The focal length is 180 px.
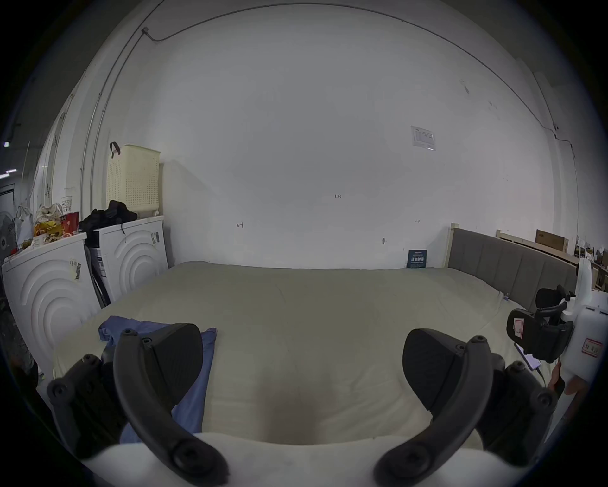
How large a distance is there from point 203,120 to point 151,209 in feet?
2.482

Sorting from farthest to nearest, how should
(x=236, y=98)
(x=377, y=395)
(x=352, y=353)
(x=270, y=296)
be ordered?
(x=236, y=98) > (x=270, y=296) > (x=352, y=353) > (x=377, y=395)

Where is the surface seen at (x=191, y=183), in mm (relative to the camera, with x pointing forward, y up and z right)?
(1100, 446, -828)

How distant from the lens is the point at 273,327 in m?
0.553

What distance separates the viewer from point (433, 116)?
37.38 inches

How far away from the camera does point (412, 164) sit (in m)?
1.052

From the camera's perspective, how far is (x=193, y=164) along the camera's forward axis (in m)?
1.070

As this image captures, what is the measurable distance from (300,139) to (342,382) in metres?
1.231

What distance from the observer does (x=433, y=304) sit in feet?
2.102

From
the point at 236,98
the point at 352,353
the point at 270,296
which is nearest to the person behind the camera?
the point at 352,353

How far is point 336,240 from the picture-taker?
116.9 centimetres

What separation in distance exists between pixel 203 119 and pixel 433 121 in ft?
5.859

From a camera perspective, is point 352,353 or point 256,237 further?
point 256,237

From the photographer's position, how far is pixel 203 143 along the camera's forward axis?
103.8 cm

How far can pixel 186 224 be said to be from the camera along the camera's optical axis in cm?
116.3

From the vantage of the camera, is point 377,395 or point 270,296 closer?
point 377,395

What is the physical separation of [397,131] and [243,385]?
1551 millimetres

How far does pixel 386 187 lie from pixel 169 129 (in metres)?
1.756

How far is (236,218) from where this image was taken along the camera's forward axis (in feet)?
3.776

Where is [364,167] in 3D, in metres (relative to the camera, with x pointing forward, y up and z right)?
(1.070, 0.503, 0.391)

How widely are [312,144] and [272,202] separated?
45.8 centimetres

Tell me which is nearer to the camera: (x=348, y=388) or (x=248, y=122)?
(x=348, y=388)

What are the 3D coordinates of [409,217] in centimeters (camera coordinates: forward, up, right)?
(113.0, 19.0, 74.1)
